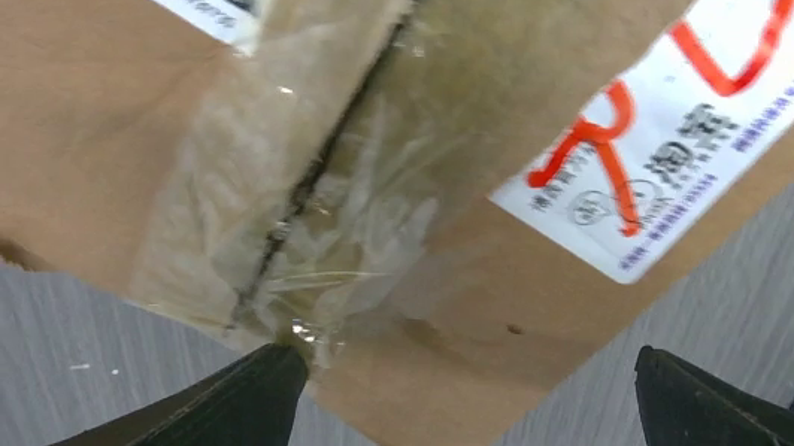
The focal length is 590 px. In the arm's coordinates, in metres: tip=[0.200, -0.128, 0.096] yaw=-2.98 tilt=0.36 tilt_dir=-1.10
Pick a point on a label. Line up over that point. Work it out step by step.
Label: at (672, 133)
Where the gripper would land: (465, 354)
Gap right in the picture ≈ 0.040 m
Gap up in the picture ≈ 0.060 m
Picture right, in the arm's axes = (cos(yaw), sin(yaw)) = (cos(-2.98), sin(-2.98)) = (-0.987, -0.161)
Picture up, in the arm's axes = (-sin(yaw), cos(yaw)) = (0.161, -0.987)
Move = gap right * picture right + gap up * picture up = 0.040 * (-0.987, -0.161) + 0.060 * (0.161, -0.987) = (-0.030, -0.066) m
New position = tip + move = (0.200, -0.128) + (-0.030, -0.066) = (0.170, -0.194) m
Distance to move = sqrt((-0.030)^2 + (-0.066)^2) = 0.072 m
Lined up before moving (within 0.02 m)? 0.072 >= 0.02, so no
